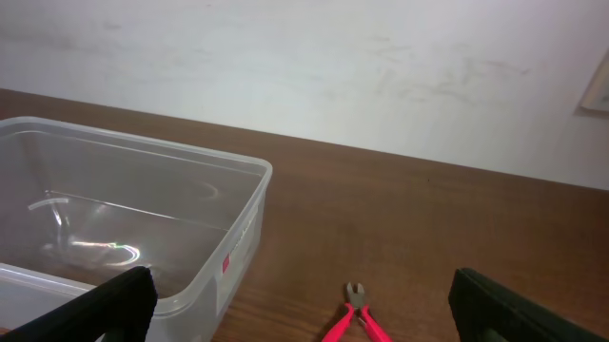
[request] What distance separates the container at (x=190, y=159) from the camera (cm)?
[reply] approximately 33 centimetres
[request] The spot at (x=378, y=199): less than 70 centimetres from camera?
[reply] yes
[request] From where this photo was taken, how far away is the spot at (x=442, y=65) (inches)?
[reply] approximately 21 inches
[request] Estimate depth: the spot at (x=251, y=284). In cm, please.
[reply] approximately 31 centimetres
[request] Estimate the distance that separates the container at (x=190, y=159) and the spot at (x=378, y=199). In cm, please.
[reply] approximately 27 centimetres
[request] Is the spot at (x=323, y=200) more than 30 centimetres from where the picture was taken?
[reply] yes
